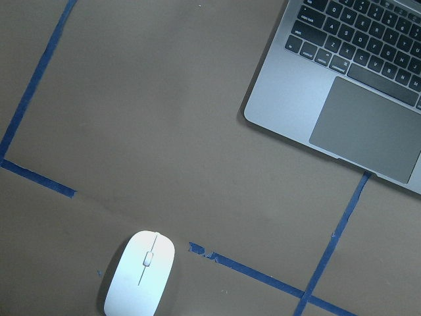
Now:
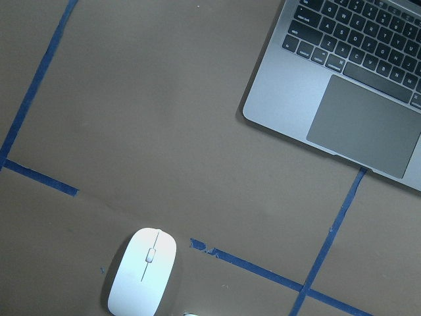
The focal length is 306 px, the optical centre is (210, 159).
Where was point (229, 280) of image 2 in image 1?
[229, 285]
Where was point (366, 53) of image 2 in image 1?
[371, 55]
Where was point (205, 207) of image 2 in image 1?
[205, 210]
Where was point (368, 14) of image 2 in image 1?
[374, 15]
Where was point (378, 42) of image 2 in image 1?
[384, 43]
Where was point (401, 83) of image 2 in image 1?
[407, 85]
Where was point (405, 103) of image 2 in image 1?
[411, 106]
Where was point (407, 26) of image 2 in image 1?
[414, 27]
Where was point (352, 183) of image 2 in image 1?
[356, 187]
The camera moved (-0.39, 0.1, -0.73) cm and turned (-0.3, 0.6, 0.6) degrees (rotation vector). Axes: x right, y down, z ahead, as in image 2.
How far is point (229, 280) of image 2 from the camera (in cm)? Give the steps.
Match in image 1: (229, 285)
Lens distortion: small
Corrected for the turn = (229, 285) rotated by (0.3, -0.6, -0.6) degrees = (227, 283)
Parallax in y = 283 - 280 = 3 px, too small to triangulate
Estimated depth ~ 37.5 cm
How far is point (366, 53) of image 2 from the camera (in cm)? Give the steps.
Match in image 1: (371, 55)
Lens distortion: small
Corrected for the turn = (371, 55) rotated by (0.3, -0.6, -0.6) degrees = (366, 52)
Parallax in y = 52 - 53 = -1 px, too small to triangulate
Estimated depth ~ 37.4 cm
